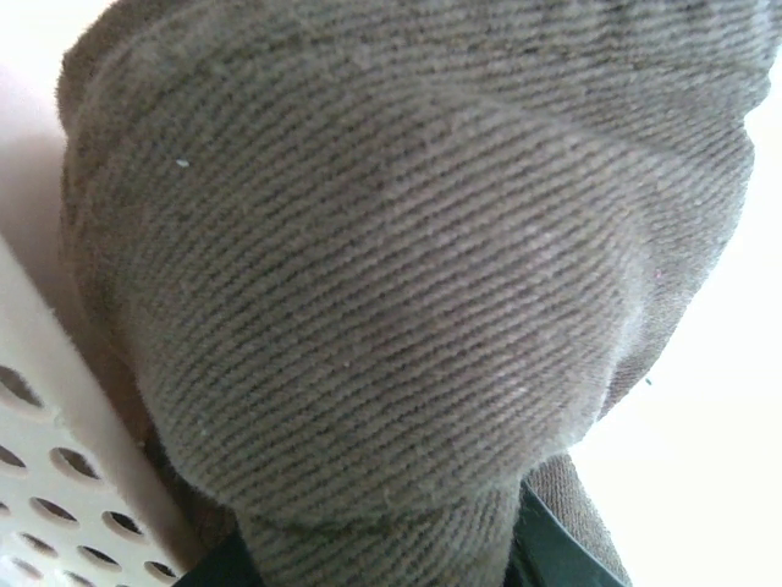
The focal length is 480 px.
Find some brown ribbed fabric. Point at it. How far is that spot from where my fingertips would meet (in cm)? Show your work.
Where the fingertips would meet: pixel (397, 463), depth ≈ 9.6 cm
Brown ribbed fabric: pixel (391, 281), depth ≈ 5.4 cm
Forward = object depth - fingertip depth = 5.4 - 9.6 = -4.2 cm
Right of the fingertips ≈ -0.1 cm
Down from the fingertips ≈ -3.5 cm
Total distance = sqrt(forward^2 + right^2 + down^2) = sqrt((-4.2)^2 + (-0.1)^2 + (-3.5)^2) = 5.5 cm
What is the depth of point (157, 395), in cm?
6.7
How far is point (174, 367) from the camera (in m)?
0.064
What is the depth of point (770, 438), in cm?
37.8
